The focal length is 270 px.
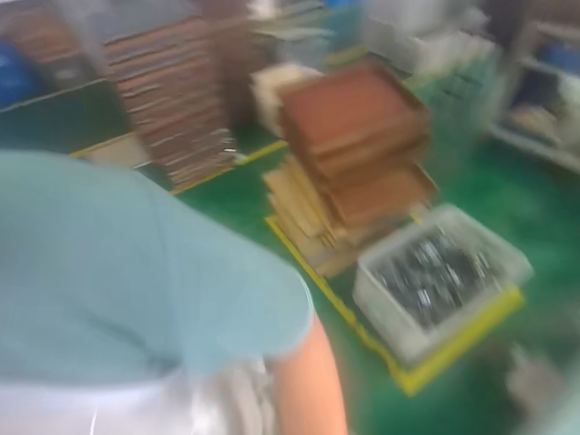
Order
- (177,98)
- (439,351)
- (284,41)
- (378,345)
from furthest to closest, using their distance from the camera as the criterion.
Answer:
(284,41)
(177,98)
(378,345)
(439,351)

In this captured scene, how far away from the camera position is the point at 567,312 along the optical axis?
1.049m

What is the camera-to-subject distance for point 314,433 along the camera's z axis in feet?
0.800

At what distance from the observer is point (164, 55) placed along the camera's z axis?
1242mm

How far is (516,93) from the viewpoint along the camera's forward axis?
2.047 metres

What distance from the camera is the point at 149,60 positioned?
49.53 inches

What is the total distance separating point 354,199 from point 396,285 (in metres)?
0.410

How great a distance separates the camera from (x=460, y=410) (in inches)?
42.70

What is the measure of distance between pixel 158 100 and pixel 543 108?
8.807 feet

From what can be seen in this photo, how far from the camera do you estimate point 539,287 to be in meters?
1.129

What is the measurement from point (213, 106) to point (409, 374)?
1.599m

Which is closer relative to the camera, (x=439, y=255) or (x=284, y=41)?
(x=439, y=255)

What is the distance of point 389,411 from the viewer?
1195mm

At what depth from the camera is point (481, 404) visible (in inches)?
41.60

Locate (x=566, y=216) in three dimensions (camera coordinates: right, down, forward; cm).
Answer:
(110.5, -0.5, 108.8)

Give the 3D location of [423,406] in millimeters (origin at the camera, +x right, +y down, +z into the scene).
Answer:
(565, 802, 1156)

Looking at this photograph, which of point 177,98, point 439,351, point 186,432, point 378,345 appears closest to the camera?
point 186,432

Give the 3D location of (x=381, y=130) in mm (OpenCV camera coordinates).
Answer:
(341, -325, 1016)

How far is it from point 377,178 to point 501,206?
0.709 meters

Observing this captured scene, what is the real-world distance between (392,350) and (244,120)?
1428 millimetres

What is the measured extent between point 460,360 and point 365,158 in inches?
39.19

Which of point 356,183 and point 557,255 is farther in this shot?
point 557,255

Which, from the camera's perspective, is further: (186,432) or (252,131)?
(252,131)
